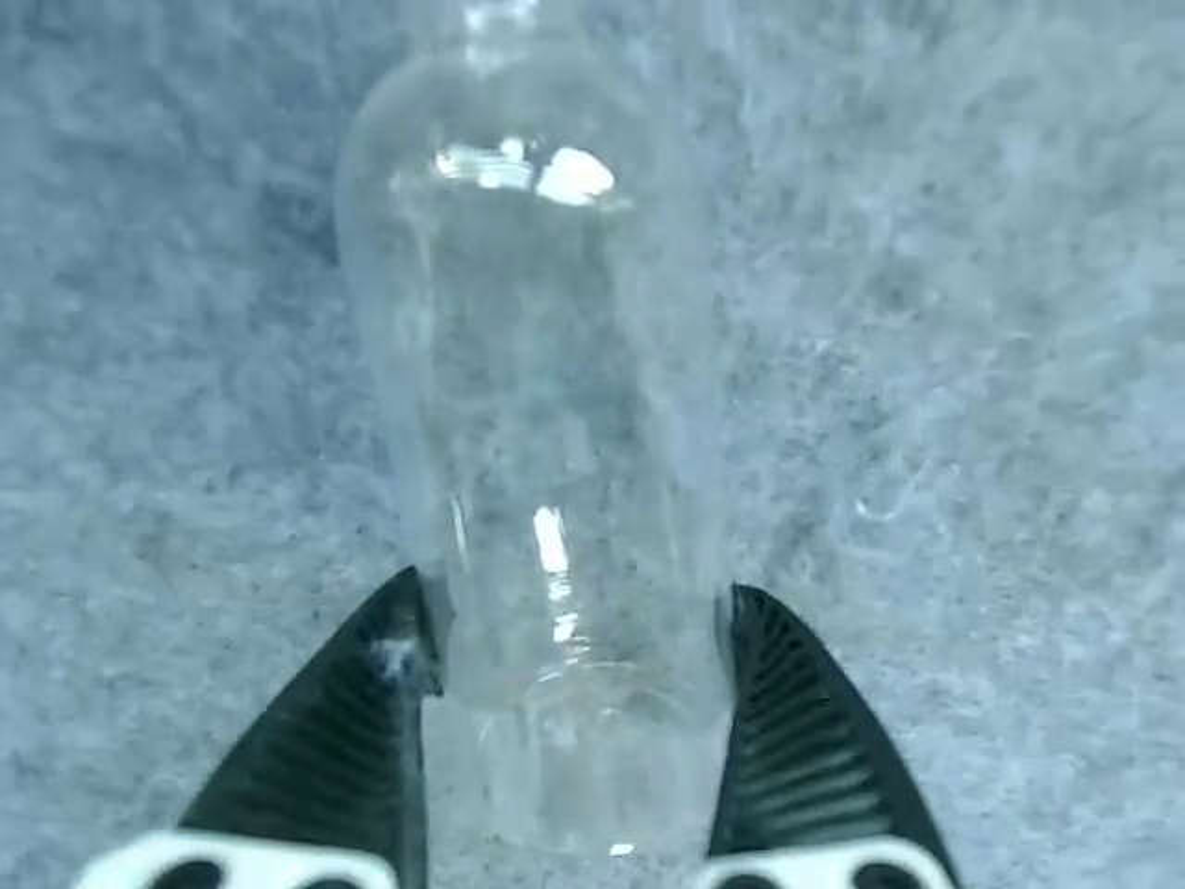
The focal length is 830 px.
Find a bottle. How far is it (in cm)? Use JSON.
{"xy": [521, 232], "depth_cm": 10.9}
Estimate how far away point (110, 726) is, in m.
0.145
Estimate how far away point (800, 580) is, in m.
0.136
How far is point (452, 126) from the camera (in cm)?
10.5
